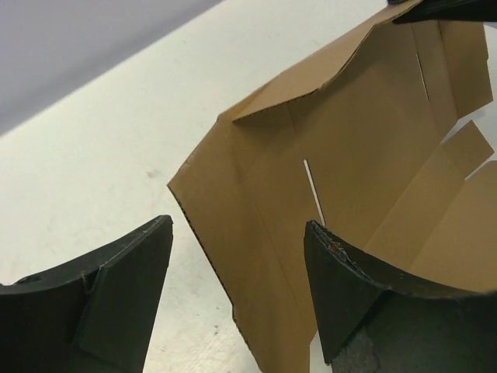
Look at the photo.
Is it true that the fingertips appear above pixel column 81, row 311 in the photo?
Yes.
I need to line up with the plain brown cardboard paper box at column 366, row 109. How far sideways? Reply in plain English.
Centering the tool tip on the plain brown cardboard paper box calls for a sideways translation of 11 cm to the right.
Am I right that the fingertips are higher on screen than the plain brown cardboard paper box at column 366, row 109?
No.
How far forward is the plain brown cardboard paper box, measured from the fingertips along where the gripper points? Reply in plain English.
The forward offset of the plain brown cardboard paper box from the gripper's fingertips along the gripper's axis is 16 cm.
